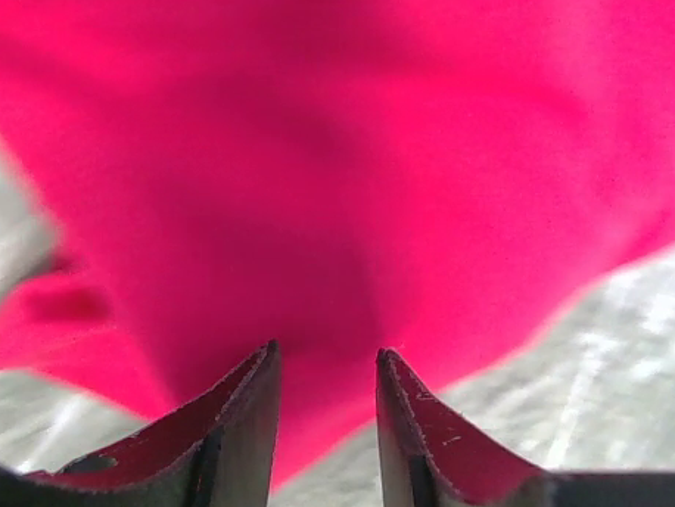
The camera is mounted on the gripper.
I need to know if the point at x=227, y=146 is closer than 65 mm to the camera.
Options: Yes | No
No

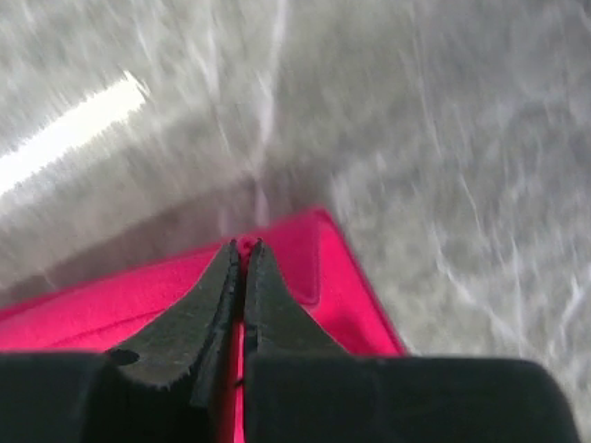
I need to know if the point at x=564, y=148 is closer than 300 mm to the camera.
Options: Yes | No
Yes

